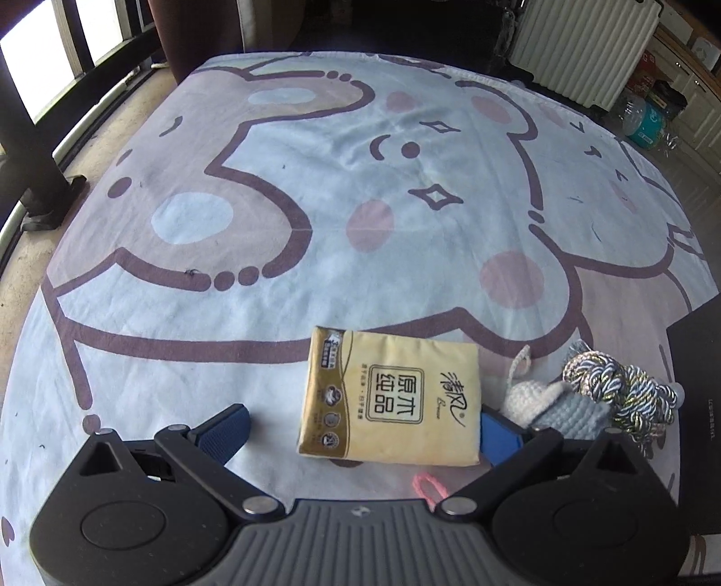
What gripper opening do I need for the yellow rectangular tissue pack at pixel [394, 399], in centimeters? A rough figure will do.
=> Approximately 7 centimeters
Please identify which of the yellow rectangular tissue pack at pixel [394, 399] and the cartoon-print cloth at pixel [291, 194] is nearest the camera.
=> The yellow rectangular tissue pack
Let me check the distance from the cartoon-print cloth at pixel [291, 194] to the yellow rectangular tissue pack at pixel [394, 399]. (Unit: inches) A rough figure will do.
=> Approximately 6 inches
